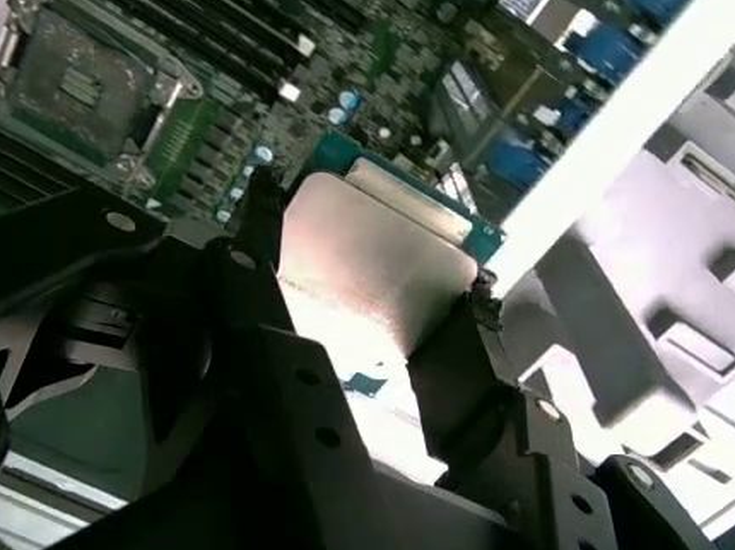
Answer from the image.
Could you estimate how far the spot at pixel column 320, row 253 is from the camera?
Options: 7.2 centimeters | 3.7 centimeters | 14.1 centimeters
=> 14.1 centimeters
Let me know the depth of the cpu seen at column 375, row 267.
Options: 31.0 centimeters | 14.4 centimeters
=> 14.4 centimeters
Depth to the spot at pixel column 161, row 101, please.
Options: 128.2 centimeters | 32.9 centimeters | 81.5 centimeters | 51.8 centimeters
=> 32.9 centimeters
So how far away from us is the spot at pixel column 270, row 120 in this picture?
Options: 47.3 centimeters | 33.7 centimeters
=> 33.7 centimeters
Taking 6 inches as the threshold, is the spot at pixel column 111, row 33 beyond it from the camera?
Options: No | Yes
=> Yes
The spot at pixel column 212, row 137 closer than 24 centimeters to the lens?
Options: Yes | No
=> No
